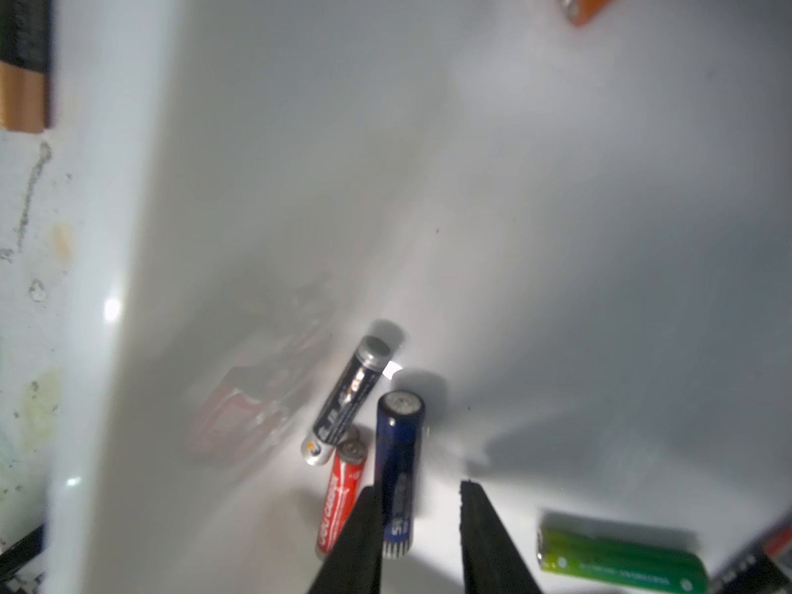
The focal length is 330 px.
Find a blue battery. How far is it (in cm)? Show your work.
Position in the image: (400, 419)
Opposite edges: (392, 558), (402, 390)
Size in the image = sqrt((402 - 392)^2 + (558 - 390)^2) = 168 px
Physical size: about 5.0 cm
Distance = focal length * physical size / size in the image = 330 * 5.0 / 168 = 9.8 cm
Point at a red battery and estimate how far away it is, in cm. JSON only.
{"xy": [350, 450], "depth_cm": 10.3}
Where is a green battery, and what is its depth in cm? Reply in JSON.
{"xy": [618, 562], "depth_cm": 9.6}
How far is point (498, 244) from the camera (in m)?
0.08
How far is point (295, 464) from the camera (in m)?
0.12
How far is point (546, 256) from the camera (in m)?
0.08
